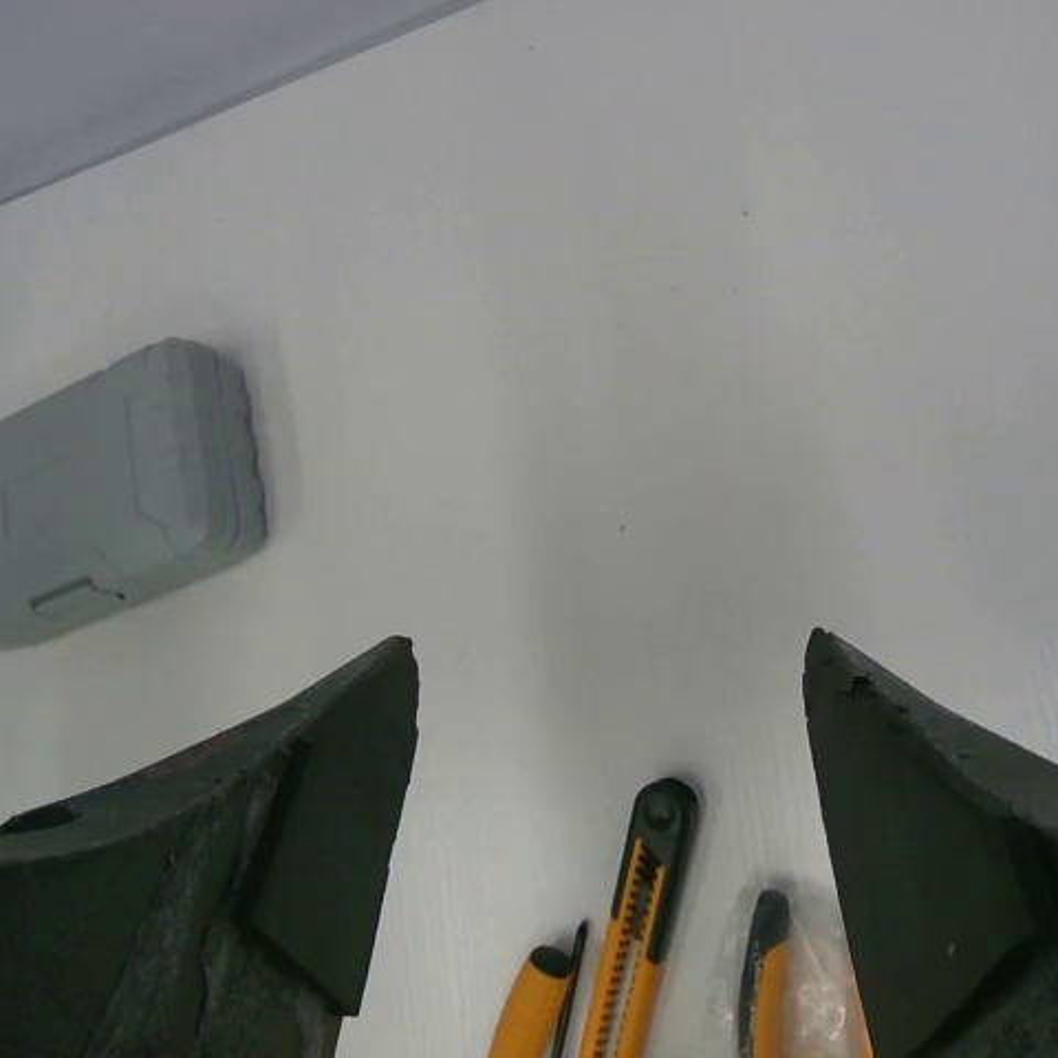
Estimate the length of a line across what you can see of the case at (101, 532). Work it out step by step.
Actual size ≈ 12.2 cm
Endpoints: (46, 399), (132, 607)
Size in the image = √((132 - 46)² + (607 - 399)²) = 225 px
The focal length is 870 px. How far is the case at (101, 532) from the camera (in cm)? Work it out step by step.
Distance = focal length · actual size / size in the image = 870 · 12.2 / 225 = 47.2 cm
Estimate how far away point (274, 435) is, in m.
0.465
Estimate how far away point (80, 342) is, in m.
0.531
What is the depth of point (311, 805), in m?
0.096
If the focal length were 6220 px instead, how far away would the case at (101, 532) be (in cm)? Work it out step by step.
Distance = focal length · actual size / size in the image = 6220 · 12.2 / 225 = 337.3 cm
